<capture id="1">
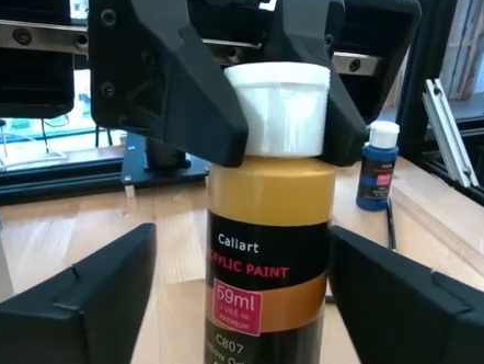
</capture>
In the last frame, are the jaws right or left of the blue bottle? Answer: Left.
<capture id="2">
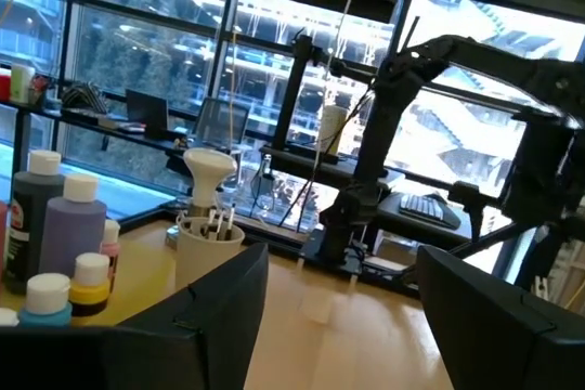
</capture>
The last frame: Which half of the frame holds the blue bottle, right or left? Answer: Left.
